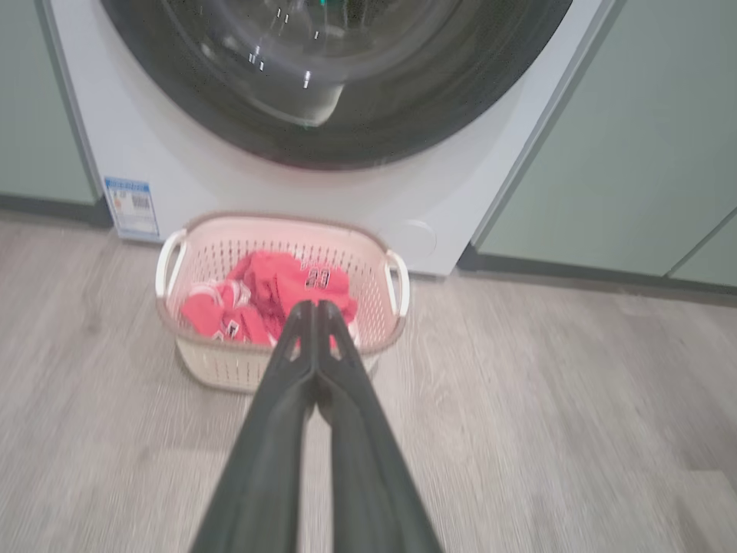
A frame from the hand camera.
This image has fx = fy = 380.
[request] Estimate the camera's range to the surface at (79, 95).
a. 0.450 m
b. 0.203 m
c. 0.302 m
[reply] a. 0.450 m
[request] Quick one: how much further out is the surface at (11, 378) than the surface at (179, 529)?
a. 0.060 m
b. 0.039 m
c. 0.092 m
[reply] a. 0.060 m
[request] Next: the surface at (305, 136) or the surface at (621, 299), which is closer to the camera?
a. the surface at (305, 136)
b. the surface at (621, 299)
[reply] a. the surface at (305, 136)
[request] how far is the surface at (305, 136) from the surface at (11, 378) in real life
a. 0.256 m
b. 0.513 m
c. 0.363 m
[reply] b. 0.513 m
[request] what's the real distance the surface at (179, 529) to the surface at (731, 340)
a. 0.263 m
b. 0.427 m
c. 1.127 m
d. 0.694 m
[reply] c. 1.127 m
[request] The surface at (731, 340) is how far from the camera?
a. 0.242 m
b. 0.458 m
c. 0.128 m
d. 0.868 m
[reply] d. 0.868 m
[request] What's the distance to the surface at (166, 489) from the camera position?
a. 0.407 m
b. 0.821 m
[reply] a. 0.407 m
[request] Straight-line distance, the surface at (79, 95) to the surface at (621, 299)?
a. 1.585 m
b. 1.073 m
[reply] b. 1.073 m
